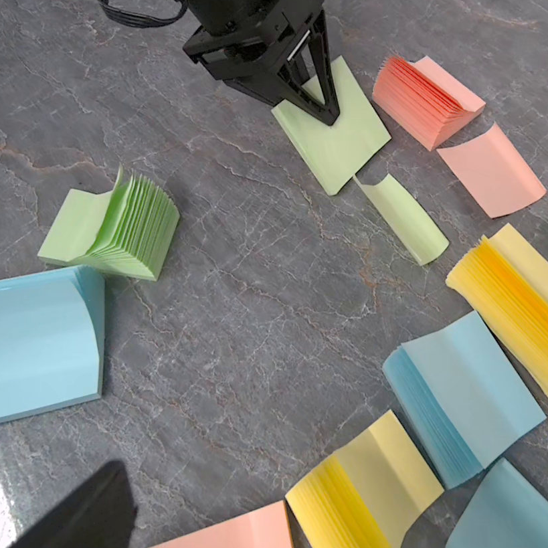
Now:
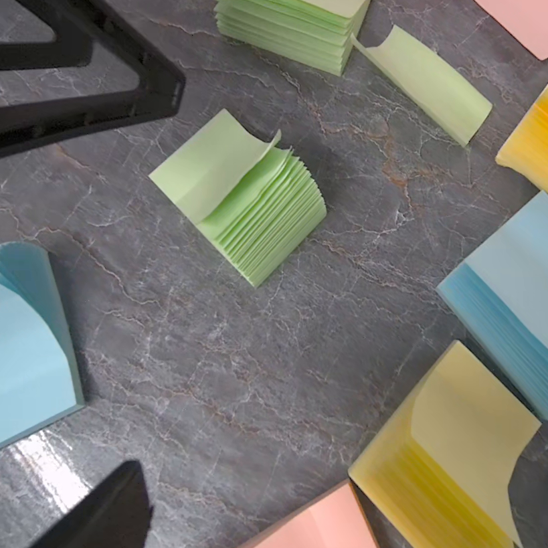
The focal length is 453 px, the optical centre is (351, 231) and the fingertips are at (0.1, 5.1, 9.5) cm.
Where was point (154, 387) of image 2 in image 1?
[154, 395]
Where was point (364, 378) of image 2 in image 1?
[313, 425]
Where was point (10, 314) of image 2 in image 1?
[72, 315]
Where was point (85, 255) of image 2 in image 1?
[130, 289]
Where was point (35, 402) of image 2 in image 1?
[67, 385]
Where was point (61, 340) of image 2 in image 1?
[99, 344]
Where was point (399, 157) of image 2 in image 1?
[374, 266]
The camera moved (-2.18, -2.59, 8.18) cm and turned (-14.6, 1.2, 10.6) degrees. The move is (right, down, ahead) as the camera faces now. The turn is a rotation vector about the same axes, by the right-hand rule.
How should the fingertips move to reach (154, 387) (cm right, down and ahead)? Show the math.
In image 1: (154, 395)
Lens distortion: small
Without the rotation = (154, 395) rotated by (14.6, -1.2, -10.6) degrees = (177, 306)
Shift in y = 306 - 387 = -81 px
Pixels from centre = 306 - 231 = 75 px
Depth = (focal length * move down - pixels from centre * move ahead) / shift = (453 * (-2.59) - 75 * 8.18) / (-81) = (-1173.27 - 613.5) / (-81) = -1786.77 / (-81) = 22.1 cm
Right of the camera ~ -9.6 cm
Down from the camera ~ 7.1 cm
From the fingertips = (right, down, depth) - fingertips = (-9.6, 7.1, 22.1) - (0.1, 5.1, 9.5) = (-9.7, 2.0, 12.6) cm
Is that point where the fingertips would close? no
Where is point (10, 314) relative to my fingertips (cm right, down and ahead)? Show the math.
In image 1: (72, 315)
Lens distortion: small
Without the rotation = (72, 315) rotated by (14.6, -1.2, -10.6) degrees = (76, 249)
Shift in x = 76 - 10 = 66 px
Pixels from centre = 76 - 351 = -275 px
Depth = (focal length * move right - pixels from centre * move ahead) / shift = (453 * (-2.18) - (-275) * 8.18) / 66 = (-987.54 - (-2249.5)) / 66 = 1261.96 / 66 = 19.1 cm
Right of the camera ~ -14.4 cm
Down from the camera ~ 3.3 cm
From the fingertips = (right, down, depth) - fingertips = (-14.4, 3.3, 19.1) - (0.1, 5.1, 9.5) = (-14.5, -1.8, 9.6) cm
Is that point where the fingertips would close? no
